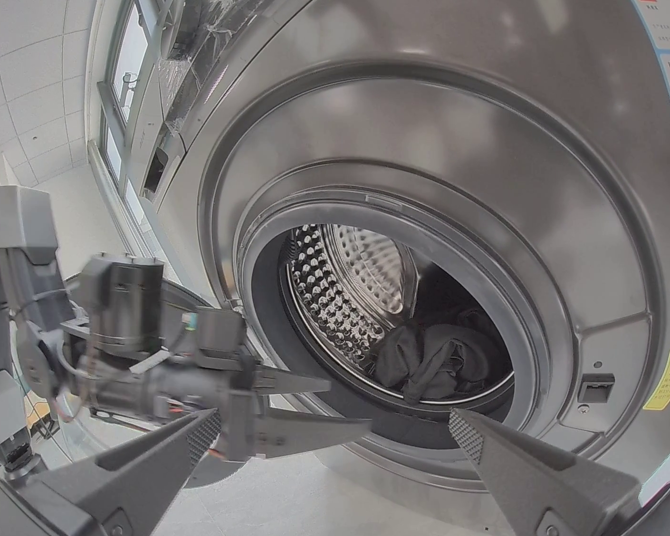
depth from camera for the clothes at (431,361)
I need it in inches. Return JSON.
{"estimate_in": 11.9}
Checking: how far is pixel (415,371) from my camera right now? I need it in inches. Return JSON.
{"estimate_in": 12.6}
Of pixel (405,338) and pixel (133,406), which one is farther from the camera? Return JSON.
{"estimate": "pixel (405,338)"}
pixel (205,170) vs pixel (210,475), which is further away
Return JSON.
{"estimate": "pixel (210,475)"}
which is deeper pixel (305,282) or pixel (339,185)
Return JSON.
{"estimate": "pixel (305,282)"}
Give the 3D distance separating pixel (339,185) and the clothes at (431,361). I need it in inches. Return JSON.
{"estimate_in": 10.4}
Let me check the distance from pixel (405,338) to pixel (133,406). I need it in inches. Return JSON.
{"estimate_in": 13.0}
